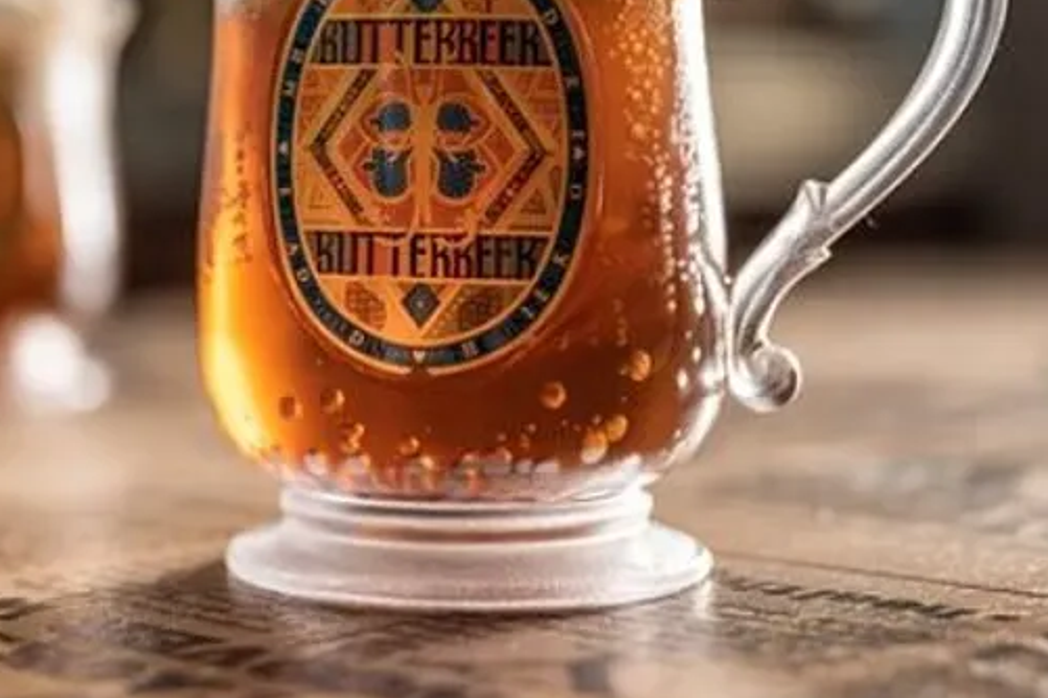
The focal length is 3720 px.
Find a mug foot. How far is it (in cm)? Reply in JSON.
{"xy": [467, 552], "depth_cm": 56.6}
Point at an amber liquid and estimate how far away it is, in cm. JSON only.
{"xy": [584, 339], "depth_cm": 56.1}
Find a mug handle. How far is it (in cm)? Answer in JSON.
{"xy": [923, 99], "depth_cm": 58.2}
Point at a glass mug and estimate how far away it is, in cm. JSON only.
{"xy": [509, 161], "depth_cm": 56.0}
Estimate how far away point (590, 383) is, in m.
0.561
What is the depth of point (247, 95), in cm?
58.6
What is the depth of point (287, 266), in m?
0.574
